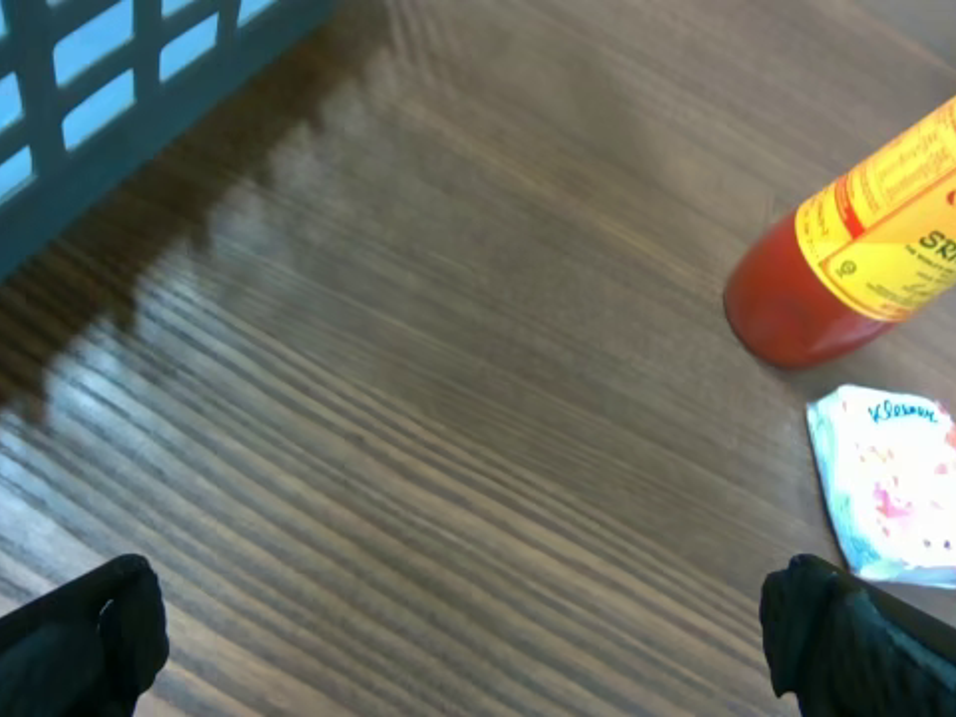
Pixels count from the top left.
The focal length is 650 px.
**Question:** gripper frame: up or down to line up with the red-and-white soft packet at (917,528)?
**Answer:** Down.

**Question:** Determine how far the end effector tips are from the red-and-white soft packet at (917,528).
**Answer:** ~8.4 inches.

